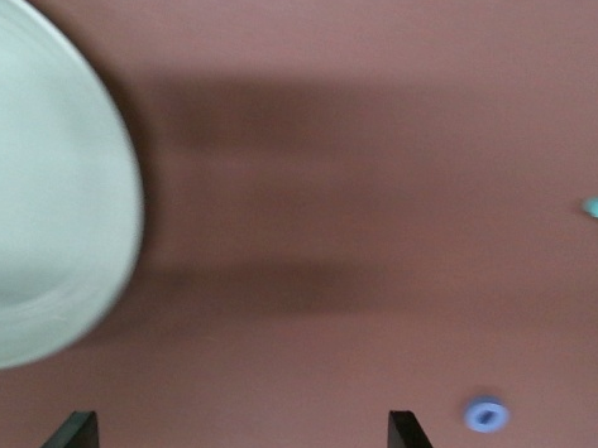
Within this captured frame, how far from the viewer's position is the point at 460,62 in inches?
9.16

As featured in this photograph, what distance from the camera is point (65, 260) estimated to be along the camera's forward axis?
24.5 cm

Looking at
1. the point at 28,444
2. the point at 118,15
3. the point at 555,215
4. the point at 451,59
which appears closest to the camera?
the point at 118,15

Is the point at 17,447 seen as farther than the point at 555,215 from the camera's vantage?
Yes

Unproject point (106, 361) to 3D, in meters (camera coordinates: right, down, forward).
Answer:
(-0.112, 0.081, 0.278)

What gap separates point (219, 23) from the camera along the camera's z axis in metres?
0.216

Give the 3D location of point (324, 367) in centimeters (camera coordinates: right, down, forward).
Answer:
(1.5, 8.7, 29.3)

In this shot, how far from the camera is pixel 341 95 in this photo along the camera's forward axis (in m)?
0.233

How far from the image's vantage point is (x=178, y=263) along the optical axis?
0.259 m

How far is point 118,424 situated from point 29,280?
11.1cm

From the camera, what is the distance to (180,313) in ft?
0.887

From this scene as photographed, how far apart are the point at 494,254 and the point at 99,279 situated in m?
0.210

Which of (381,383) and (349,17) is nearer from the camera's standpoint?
(349,17)

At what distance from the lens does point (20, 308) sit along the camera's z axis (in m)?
0.250

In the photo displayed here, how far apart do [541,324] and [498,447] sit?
9.9 cm

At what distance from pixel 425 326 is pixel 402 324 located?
0.014 metres

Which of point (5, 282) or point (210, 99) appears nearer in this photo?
point (210, 99)

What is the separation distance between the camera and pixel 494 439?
32.9 cm

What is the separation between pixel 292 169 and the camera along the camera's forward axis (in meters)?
0.245

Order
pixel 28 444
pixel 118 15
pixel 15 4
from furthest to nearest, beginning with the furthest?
pixel 28 444, pixel 118 15, pixel 15 4

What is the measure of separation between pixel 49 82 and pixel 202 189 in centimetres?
8.4

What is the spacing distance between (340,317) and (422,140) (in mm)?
108

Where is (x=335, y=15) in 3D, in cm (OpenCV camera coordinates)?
(1.6, -9.2, 22.0)
